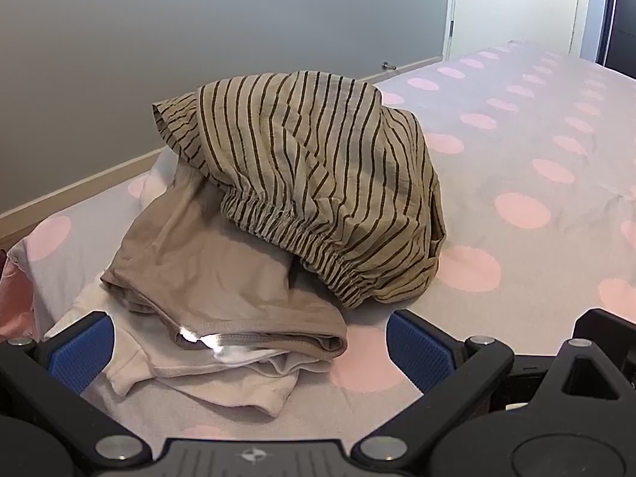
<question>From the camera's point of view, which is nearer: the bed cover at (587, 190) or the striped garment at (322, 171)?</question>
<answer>the striped garment</answer>
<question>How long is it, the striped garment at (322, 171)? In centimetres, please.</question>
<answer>about 25.2 cm</answer>
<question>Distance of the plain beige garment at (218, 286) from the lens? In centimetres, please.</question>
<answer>about 31.8 cm</answer>
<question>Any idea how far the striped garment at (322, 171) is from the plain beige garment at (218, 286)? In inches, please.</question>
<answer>about 4.8 in</answer>
